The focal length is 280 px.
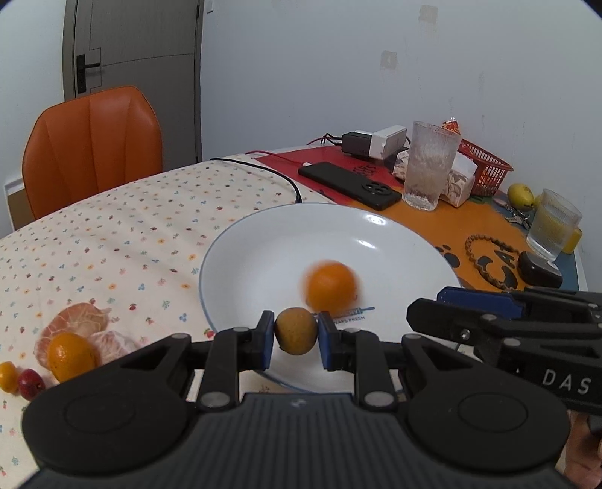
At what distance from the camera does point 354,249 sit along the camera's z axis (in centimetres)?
26.8

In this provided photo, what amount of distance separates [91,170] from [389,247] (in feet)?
2.899

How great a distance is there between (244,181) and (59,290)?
300mm

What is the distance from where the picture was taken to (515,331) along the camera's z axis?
7.6 centimetres

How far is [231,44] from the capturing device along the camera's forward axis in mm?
1130

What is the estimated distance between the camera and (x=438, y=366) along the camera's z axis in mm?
79

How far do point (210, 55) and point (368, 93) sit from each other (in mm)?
1132

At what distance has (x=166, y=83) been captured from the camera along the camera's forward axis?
1363 mm

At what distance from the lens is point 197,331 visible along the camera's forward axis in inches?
7.43

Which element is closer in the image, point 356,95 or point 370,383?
point 370,383

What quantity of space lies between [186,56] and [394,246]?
1.808 meters

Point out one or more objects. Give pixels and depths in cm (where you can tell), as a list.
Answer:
- white plate (263,245): 25.0 cm
- tall glass (429,169)
- small glass (553,225)
- small round brown fruit (295,330): 13.8 cm
- orange chair (90,147): 64.9 cm
- lemon (520,195): 44.0 cm

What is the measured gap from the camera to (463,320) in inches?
4.04

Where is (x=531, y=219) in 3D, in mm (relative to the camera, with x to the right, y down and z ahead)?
(479, -66, 421)

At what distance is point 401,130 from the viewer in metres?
0.566

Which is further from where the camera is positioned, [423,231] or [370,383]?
[423,231]

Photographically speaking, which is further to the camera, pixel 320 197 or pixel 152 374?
pixel 320 197

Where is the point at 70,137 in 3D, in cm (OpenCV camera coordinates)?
(-69.0, -34.7, 58.7)
